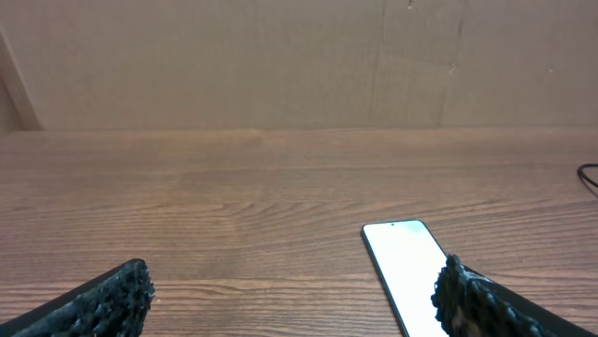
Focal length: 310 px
Input: In the left-right direction, how far is the phone from the fingers in cm?
Output: Right 11.4 cm
Input: Tell me the distance between the camera and the phone. Answer in cm.
Output: 31.8 cm
